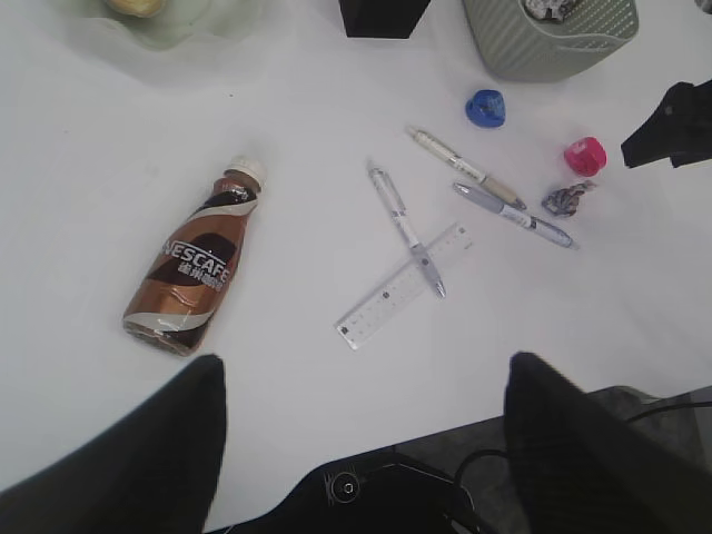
Is the bottle at x=171, y=310 narrow enough to fit between gripper fingers that open to 0.1 meters? Reply YES or NO.
YES

From the viewpoint of the camera, is the white pen at x=428, y=141 to the right or left of the bottle at x=171, y=310?
right

Image-space vertical direction needed to move the white pen at x=428, y=141 onto the bottle at x=171, y=310: up or down?
down

